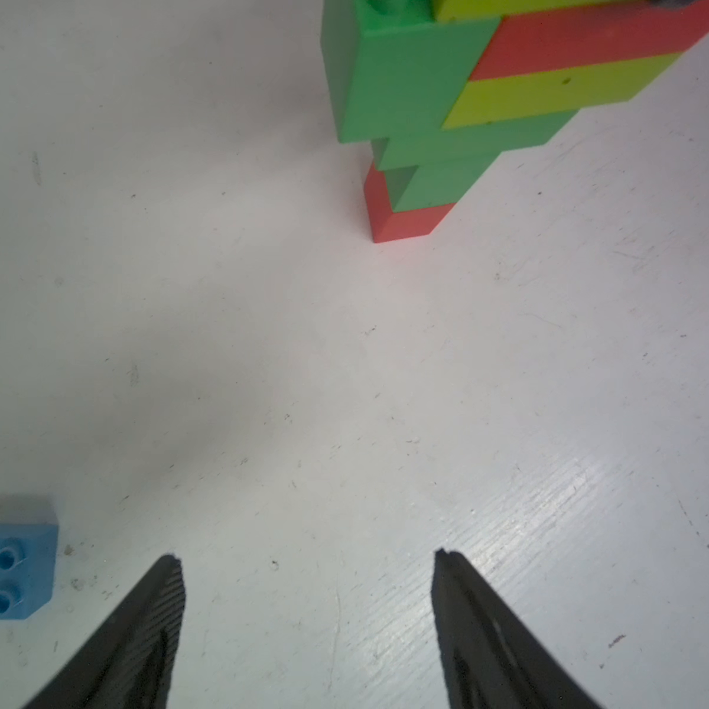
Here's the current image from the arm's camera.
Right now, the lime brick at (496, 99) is 13 cm from the gripper tips.
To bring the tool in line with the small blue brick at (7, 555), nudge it left.
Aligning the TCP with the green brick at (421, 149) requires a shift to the right.
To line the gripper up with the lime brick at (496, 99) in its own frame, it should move 5 cm right and 10 cm up.
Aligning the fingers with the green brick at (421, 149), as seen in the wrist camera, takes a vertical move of 8 cm up.
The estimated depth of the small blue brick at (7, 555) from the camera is 17 cm.
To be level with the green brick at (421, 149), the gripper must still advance 8 cm.
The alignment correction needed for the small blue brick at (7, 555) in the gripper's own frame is 13 cm left and 6 cm down.
